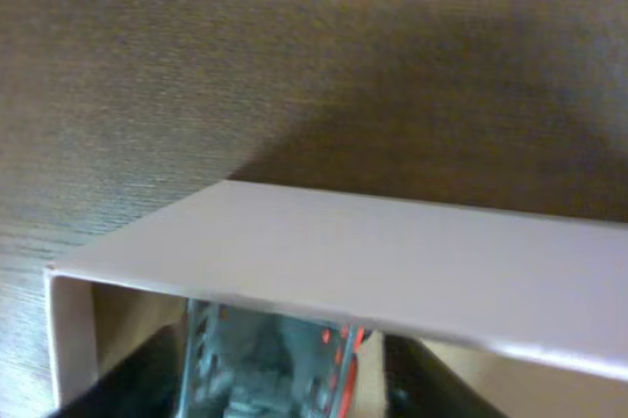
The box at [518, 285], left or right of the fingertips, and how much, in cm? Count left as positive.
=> -5.3
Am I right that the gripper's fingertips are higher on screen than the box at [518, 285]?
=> no
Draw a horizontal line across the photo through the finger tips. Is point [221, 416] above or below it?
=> below
